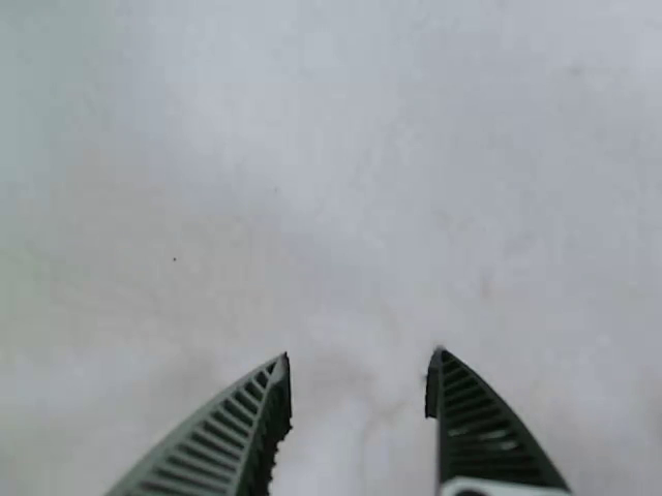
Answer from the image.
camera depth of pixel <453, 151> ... 14.9 cm
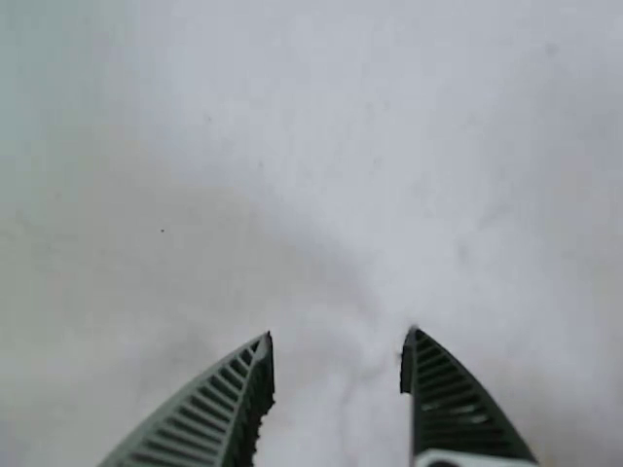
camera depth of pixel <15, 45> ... 13.6 cm
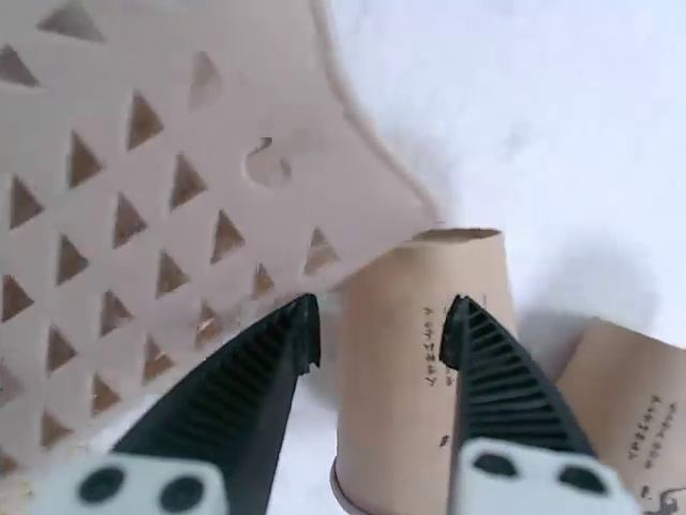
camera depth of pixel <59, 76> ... 10.9 cm
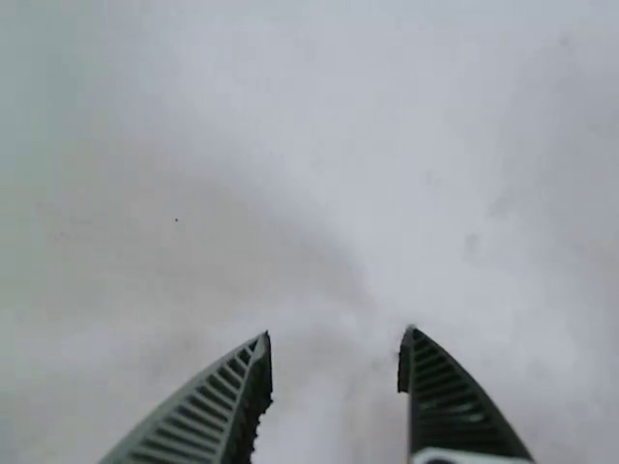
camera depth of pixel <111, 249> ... 14.0 cm
